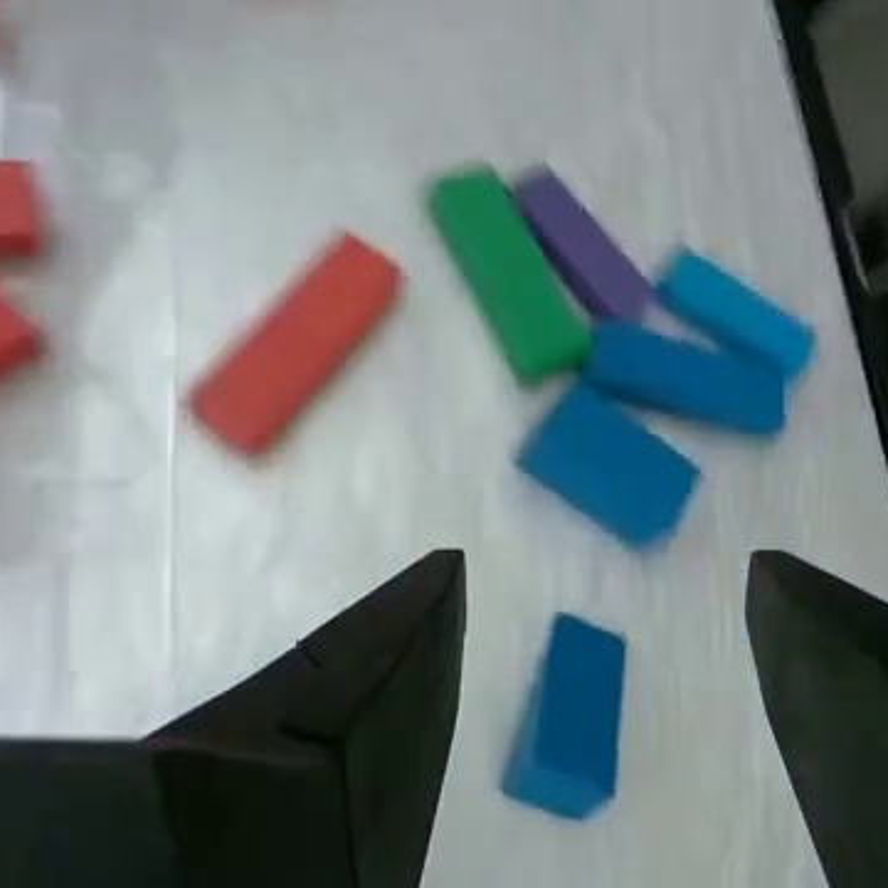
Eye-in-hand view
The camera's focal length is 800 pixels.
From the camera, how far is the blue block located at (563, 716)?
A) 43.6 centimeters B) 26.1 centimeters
B
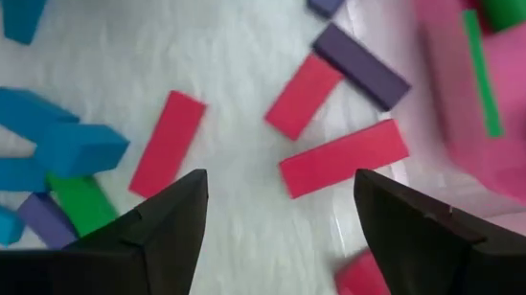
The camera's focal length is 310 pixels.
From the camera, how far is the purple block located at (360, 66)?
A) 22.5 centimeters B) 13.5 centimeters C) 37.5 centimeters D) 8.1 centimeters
A
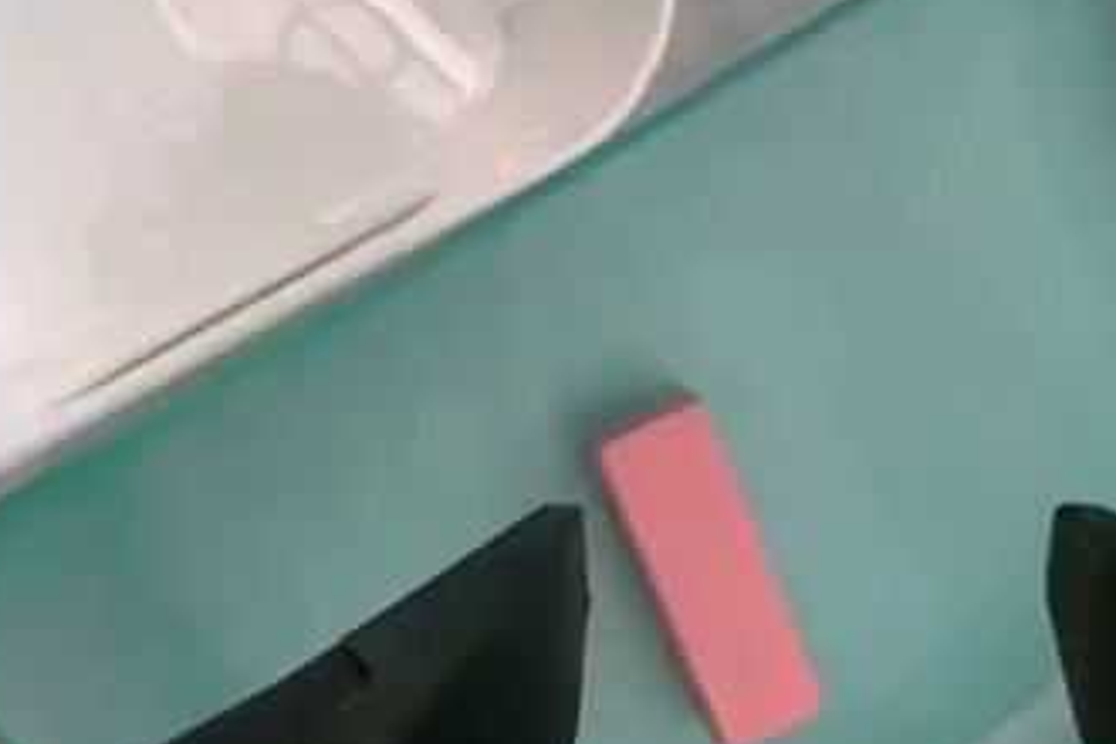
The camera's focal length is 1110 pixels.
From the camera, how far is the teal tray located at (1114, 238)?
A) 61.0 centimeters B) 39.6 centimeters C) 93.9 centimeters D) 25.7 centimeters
D
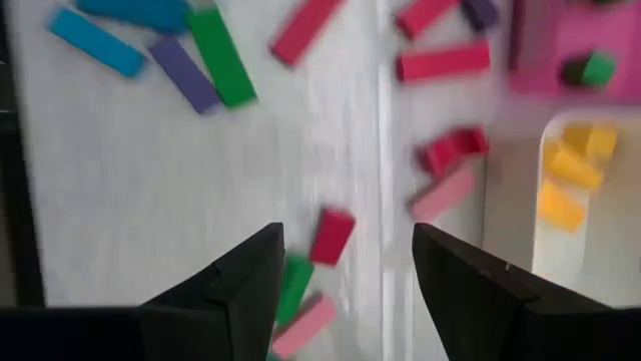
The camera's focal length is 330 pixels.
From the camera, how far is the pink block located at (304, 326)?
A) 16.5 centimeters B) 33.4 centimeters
B
